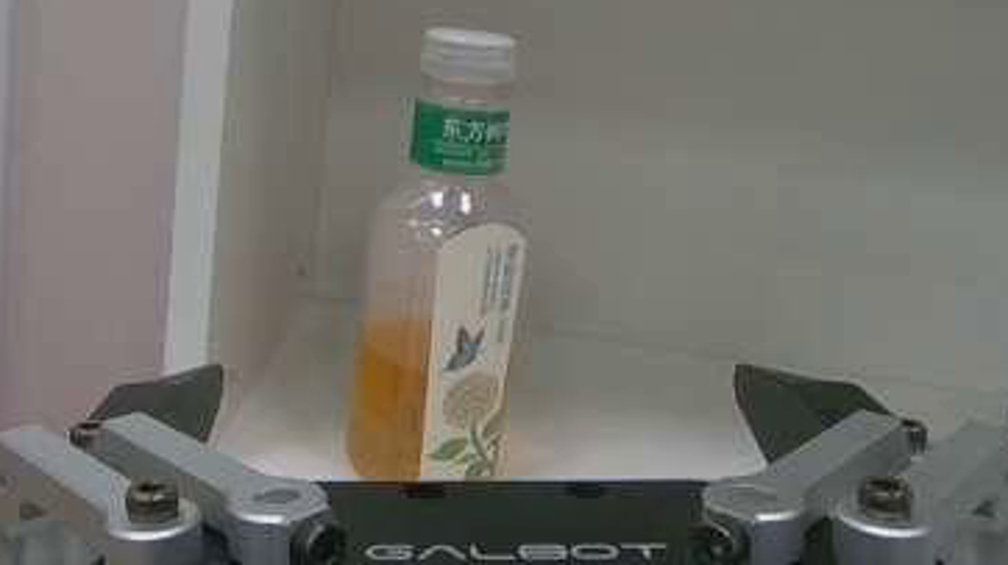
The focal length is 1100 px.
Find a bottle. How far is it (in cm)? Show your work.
Pixel: (449, 243)
Endpoints: (368, 249), (521, 266)
Size in the image = √((521 - 368)² + (266 - 249)²) = 154 px
True size ≈ 6.5 cm
Distance = focal length × true size / size in the image = 1100 × 6.5 / 154 = 46.4 cm
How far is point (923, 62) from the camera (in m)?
0.64
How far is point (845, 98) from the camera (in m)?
0.65
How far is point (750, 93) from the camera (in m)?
0.65
